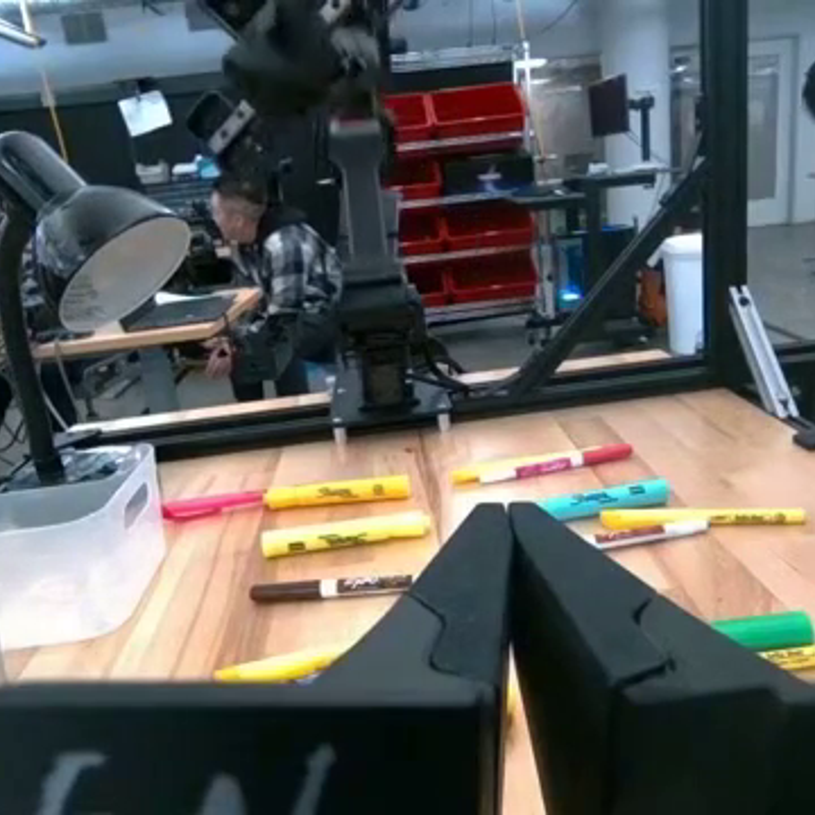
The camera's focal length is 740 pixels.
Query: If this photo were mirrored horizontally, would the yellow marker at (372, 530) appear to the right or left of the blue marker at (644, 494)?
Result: right
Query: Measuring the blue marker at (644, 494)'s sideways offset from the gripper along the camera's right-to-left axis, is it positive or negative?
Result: negative
